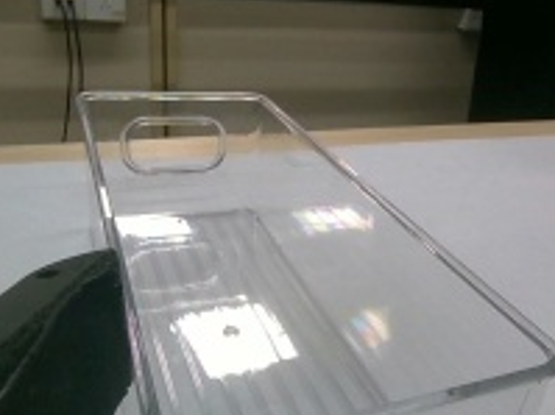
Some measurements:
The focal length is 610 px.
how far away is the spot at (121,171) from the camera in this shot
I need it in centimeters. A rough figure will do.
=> About 35 cm from the camera.
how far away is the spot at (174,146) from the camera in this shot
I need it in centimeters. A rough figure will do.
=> About 35 cm from the camera.
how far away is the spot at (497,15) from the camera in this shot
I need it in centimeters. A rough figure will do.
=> About 143 cm from the camera.
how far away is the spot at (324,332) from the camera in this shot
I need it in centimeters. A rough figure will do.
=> About 27 cm from the camera.
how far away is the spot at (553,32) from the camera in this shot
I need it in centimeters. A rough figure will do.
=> About 150 cm from the camera.
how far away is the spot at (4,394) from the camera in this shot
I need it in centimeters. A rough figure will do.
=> About 7 cm from the camera.
